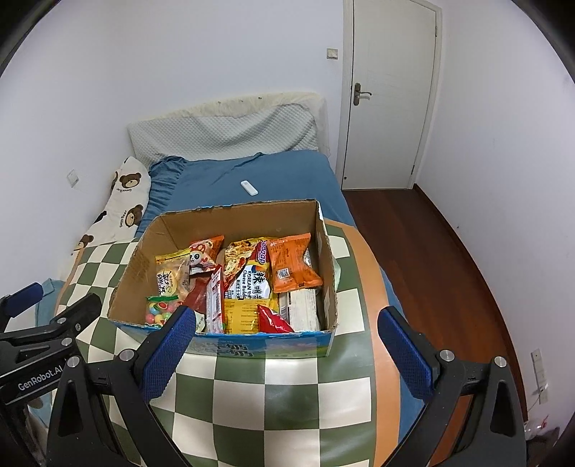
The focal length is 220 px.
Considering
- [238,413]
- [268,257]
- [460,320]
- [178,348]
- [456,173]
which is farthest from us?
[456,173]

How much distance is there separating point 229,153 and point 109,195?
3.024 ft

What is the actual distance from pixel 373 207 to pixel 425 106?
1.077 m

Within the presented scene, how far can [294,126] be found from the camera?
1.426 meters

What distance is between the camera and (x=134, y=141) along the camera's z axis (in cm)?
130.1

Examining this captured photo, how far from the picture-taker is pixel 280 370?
28.9 centimetres

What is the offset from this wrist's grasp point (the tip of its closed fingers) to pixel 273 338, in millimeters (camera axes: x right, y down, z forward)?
(-17, 68, 99)

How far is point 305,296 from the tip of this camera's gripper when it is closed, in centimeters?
21.1

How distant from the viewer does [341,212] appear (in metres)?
1.079

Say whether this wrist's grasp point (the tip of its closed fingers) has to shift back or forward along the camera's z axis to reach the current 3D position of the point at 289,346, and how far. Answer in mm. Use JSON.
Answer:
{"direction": "forward", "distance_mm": 119}

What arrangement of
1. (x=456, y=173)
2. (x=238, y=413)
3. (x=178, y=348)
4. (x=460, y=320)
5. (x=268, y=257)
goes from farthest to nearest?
(x=456, y=173)
(x=460, y=320)
(x=268, y=257)
(x=238, y=413)
(x=178, y=348)

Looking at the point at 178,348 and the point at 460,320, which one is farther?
the point at 460,320

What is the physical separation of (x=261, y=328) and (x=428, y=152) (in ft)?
7.062

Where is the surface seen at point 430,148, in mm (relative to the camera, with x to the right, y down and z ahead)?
(1321, -883, 1610)

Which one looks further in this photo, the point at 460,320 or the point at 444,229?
the point at 444,229

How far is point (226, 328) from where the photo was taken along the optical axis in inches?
11.71

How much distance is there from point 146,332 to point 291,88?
162.4 cm

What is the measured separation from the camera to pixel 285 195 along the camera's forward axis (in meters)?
1.181

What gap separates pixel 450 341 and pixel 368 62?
6.495ft

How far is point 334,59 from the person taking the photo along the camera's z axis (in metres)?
1.134

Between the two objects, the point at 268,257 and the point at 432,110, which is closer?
the point at 268,257

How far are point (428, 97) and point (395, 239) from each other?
1.306 meters

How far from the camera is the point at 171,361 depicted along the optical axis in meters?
0.079

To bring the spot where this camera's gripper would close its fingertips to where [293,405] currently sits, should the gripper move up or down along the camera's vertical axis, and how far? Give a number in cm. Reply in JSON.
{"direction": "down", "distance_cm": 19.4}

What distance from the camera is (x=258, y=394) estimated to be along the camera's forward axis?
0.876ft

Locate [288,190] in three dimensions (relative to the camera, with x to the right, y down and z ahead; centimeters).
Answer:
(0.4, -29.2, 121.4)

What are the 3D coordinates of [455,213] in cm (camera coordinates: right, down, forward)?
(143.8, -26.0, 149.6)
